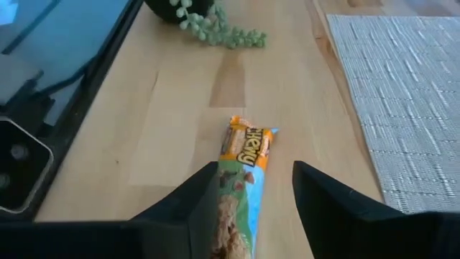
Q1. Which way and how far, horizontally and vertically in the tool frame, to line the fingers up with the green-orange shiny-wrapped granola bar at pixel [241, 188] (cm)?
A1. 0.7 left and 2.4 down

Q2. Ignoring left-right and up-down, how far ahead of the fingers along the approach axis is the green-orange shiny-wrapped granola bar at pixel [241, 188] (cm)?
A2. 2.0

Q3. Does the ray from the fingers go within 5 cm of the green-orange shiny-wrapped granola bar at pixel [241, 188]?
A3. yes

